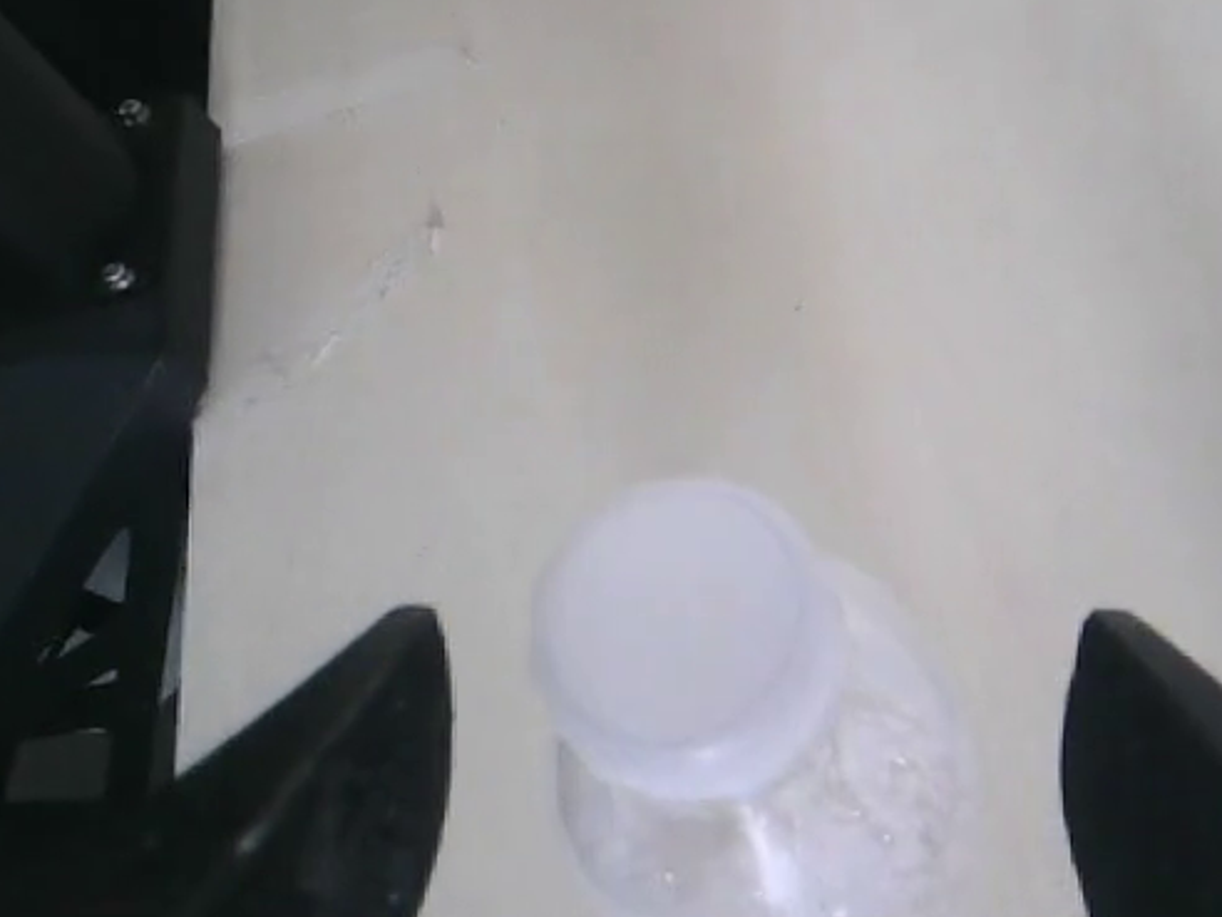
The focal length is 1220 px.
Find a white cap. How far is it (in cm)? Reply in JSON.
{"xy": [689, 642], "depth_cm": 12.5}
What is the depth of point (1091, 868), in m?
0.111
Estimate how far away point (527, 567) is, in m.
0.357
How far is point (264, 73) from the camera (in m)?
0.480
